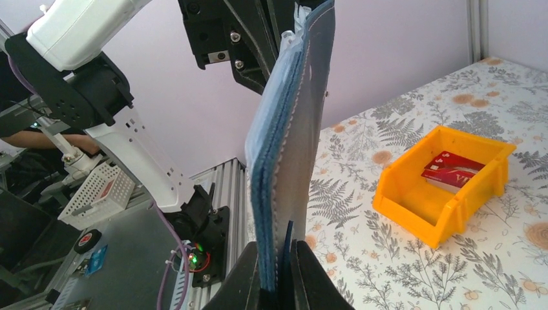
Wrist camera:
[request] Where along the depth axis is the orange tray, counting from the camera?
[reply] The camera is 44.8 cm from the orange tray.
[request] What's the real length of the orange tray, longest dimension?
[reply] I'd put the orange tray at 18.4 cm.
